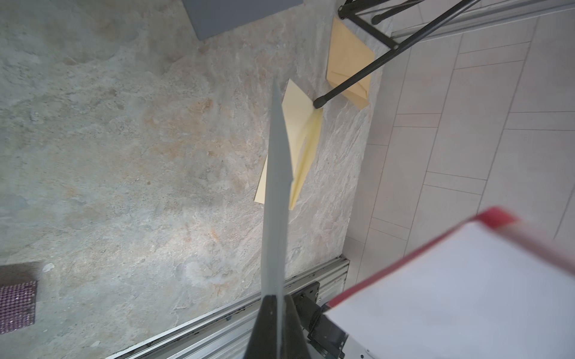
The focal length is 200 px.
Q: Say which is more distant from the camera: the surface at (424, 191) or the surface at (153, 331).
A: The surface at (424, 191)
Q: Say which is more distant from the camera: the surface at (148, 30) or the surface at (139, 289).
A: The surface at (139, 289)
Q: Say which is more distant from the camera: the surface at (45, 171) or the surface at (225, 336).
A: The surface at (225, 336)
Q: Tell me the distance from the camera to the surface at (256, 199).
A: 37.0 cm
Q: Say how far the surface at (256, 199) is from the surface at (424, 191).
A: 53.8 cm
